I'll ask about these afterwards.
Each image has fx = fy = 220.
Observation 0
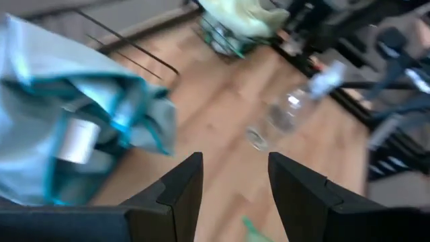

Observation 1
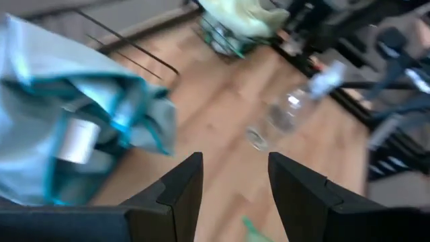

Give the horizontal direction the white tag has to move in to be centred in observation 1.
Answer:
right
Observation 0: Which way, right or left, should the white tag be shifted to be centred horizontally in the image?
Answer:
right
